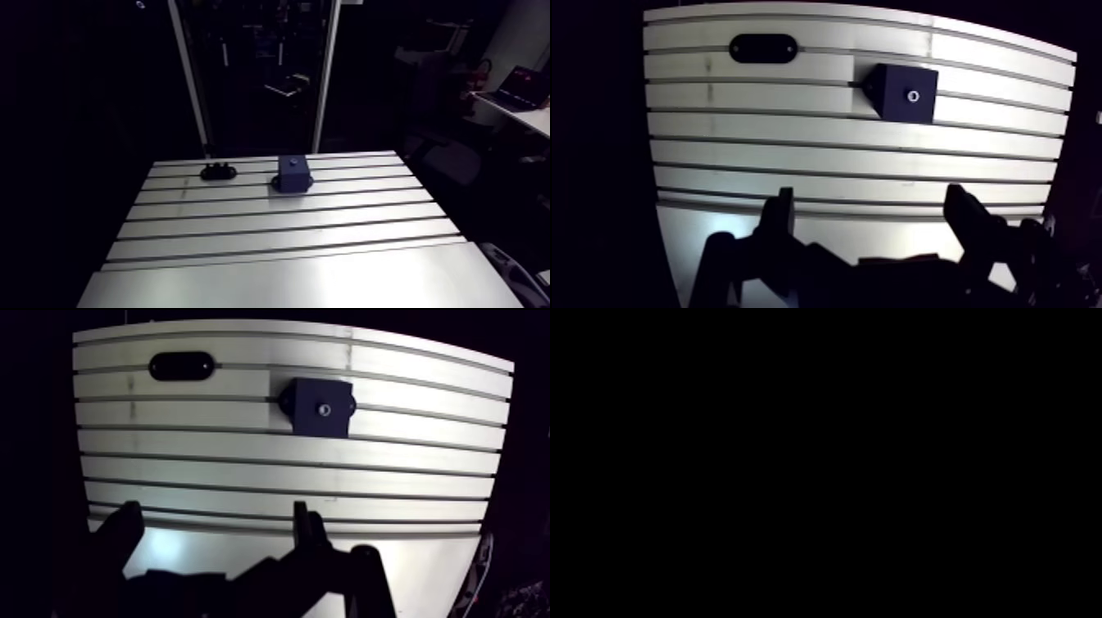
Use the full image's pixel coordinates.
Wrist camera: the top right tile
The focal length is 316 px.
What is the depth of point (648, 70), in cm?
46.5
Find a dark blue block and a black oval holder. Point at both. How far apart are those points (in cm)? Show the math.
Dark blue block: pixel (904, 93), depth ≈ 40.4 cm
Black oval holder: pixel (762, 48), depth ≈ 44.3 cm
Gap across the image ≈ 21.1 cm
Depth gap = 44.3 − 40.4 = 3.9 cm
Distance = √(gap across the image² + depth gap²) = √(21.1² + 3.9²) = 21.5 cm
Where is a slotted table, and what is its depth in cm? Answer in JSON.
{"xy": [797, 156], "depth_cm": 51.4}
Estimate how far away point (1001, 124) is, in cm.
48.5
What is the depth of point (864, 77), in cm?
46.7
